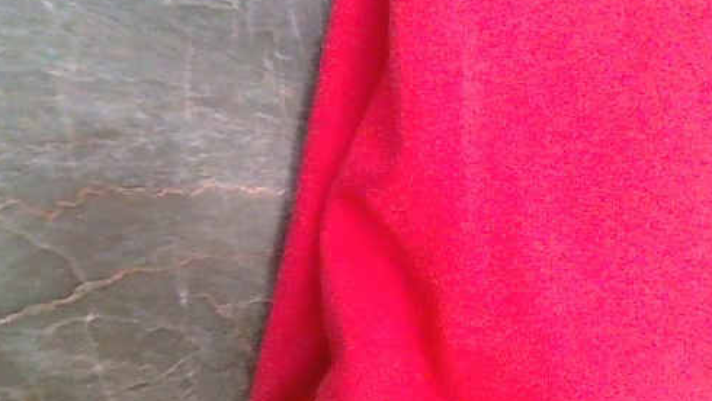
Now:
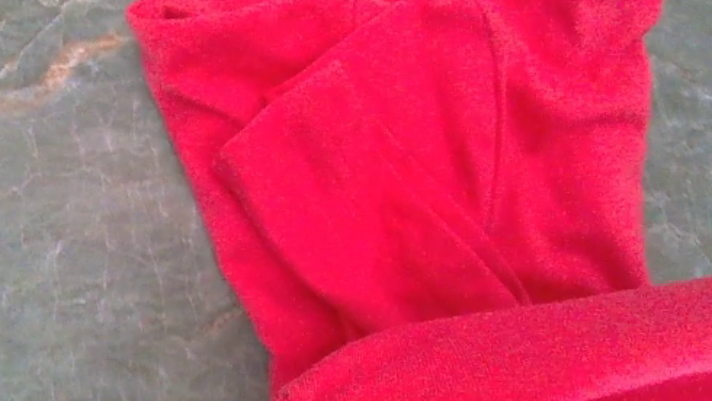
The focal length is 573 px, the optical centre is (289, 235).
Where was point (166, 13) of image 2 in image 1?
out of view
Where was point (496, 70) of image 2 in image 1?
out of view
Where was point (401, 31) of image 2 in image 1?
out of view
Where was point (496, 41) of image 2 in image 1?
out of view
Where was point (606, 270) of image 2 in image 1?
out of view
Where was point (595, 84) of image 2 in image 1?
out of view
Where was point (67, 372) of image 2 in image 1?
out of view
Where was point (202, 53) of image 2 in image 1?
out of view
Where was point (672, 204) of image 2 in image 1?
out of view
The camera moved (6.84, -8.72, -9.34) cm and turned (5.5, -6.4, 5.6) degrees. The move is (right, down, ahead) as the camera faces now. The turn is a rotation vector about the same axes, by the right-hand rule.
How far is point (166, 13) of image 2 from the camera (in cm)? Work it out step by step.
In image 1: out of view, so can't triangulate
Depth by eye ≈ 20.6 cm
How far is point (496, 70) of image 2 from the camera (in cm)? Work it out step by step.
In image 1: out of view, so can't triangulate
Depth by eye ≈ 20.9 cm
